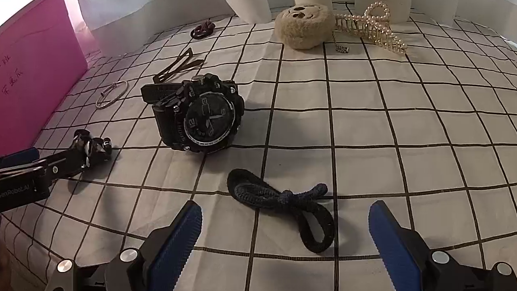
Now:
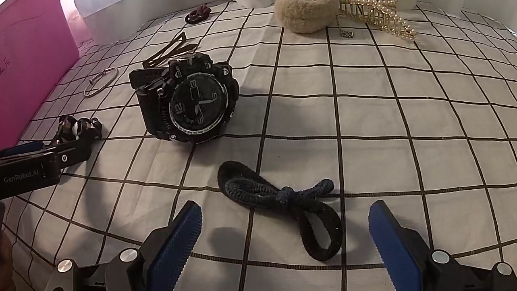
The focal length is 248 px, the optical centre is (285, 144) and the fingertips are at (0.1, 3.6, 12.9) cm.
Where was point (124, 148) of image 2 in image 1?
[139, 157]
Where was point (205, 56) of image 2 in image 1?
[215, 77]
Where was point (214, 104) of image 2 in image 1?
[223, 118]
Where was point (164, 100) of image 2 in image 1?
[179, 116]
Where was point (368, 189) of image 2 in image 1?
[358, 191]
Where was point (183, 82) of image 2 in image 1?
[196, 100]
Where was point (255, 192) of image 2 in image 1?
[260, 195]
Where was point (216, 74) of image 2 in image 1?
[225, 92]
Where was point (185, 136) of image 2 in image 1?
[197, 147]
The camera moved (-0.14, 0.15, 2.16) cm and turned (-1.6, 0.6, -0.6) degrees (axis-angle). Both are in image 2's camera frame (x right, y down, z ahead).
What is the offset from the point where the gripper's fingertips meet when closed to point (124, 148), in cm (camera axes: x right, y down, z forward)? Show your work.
In image 1: (139, 157)
Lens distortion: too large to triangulate
Depth ≈ 16.3 cm
Right of the camera ≈ -12.5 cm
Down from the camera ≈ 0.3 cm
Offset = (right, down, depth) − fingertips = (-12.5, 0.3, 16.3) − (0.1, 3.6, 12.9) = (-12.6, -3.3, 3.4) cm
Would closing now pinch that exact spot? no
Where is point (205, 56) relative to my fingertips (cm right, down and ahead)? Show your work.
In image 1: (215, 77)
Lens distortion: too large to triangulate
Depth ≈ 13.4 cm
Right of the camera ≈ -4.7 cm
Down from the camera ≈ -5.2 cm
Offset = (right, down, depth) − fingertips = (-4.7, -5.2, 13.4) − (0.1, 3.6, 12.9) = (-4.8, -8.8, 0.5) cm
Would closing now pinch that exact spot? no
